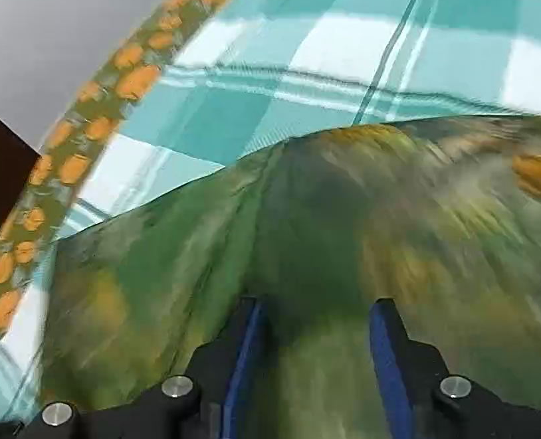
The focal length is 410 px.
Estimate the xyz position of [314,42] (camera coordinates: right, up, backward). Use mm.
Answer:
(35, 151, -326)

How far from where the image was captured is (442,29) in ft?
0.883

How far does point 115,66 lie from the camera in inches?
18.39

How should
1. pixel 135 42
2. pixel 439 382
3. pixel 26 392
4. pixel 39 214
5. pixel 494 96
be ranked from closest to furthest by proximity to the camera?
pixel 439 382 < pixel 494 96 < pixel 26 392 < pixel 39 214 < pixel 135 42

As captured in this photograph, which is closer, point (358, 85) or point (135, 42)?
point (358, 85)

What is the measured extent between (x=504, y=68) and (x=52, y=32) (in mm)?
1685

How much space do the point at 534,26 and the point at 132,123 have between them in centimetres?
36.8

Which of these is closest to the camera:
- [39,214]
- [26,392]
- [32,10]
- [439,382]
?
[439,382]

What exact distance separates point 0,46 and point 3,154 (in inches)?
23.33

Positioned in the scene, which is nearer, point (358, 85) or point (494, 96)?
point (494, 96)

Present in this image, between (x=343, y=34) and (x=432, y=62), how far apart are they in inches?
3.50

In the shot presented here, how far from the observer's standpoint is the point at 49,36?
4.494 feet

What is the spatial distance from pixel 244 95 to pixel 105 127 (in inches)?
6.68

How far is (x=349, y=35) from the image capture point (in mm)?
311

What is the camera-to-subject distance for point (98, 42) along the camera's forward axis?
156.3cm

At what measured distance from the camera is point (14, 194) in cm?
103.7

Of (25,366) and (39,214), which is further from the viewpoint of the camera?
(39,214)

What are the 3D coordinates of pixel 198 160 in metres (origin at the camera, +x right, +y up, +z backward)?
(-0.057, 0.046, -0.318)

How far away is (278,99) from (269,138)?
39 mm

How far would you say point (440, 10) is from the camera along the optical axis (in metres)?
0.281

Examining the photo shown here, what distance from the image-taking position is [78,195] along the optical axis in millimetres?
364

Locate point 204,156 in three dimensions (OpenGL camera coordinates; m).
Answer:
(-0.052, 0.049, -0.318)

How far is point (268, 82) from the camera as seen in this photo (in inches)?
12.88
